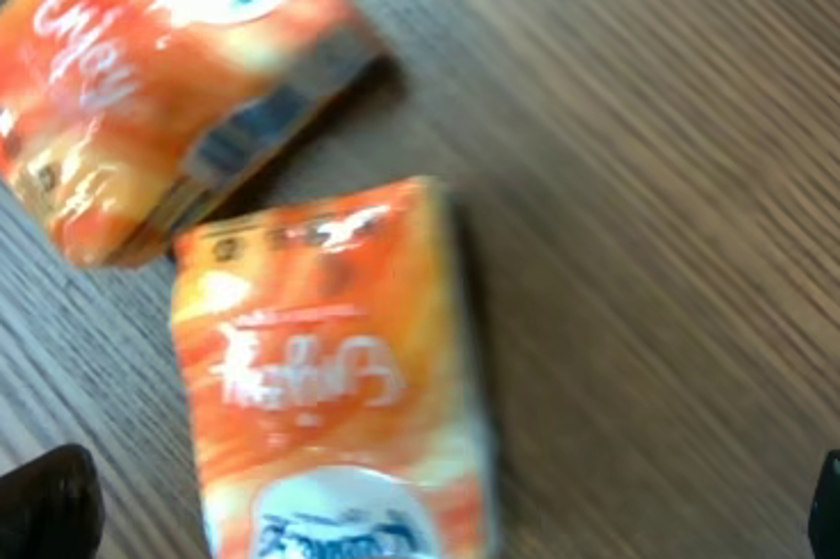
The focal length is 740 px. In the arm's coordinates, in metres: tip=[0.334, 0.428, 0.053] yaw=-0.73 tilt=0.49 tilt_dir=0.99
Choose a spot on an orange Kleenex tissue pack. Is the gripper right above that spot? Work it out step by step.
Orange Kleenex tissue pack: at (318, 320)
Going straight down, the gripper lands at: (472, 421)
Error right in the image ≈ -0.025 m
Error up in the image ≈ 0.019 m
Image right, in the arm's axes = (cos(yaw), sin(yaw)) = (cos(-0.73), sin(-0.73)) = (0.745, -0.667)
Image up, in the arm's axes = (-sin(yaw), cos(yaw)) = (0.667, 0.745)
Move = error right × image right + error up × image up = -0.025 × (0.745, -0.667) + 0.019 × (0.667, 0.745) = (-0.006, 0.031) m
Target = tip + move = (0.334, 0.428) + (-0.006, 0.031) = (0.328, 0.459) m
Distance to move = √((-0.006)² + 0.031²) = 0.032 m
Lined up (within 0.02 m)? 0.032 ≥ 0.02, so no
